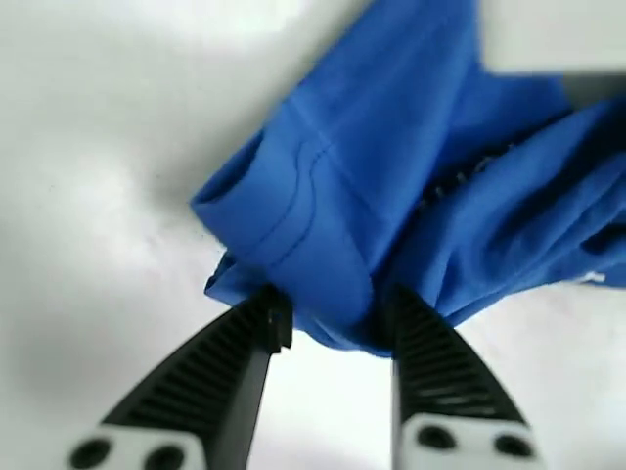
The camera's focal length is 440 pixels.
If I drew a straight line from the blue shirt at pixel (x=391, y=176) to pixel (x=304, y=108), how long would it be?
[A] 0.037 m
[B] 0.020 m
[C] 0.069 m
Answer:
[A] 0.037 m
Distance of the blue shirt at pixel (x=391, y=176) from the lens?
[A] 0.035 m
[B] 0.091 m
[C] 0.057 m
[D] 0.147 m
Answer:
[D] 0.147 m
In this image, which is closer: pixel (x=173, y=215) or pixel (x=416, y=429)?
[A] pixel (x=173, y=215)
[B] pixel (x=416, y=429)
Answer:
[B] pixel (x=416, y=429)
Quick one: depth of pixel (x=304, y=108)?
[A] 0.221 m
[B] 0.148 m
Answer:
[B] 0.148 m
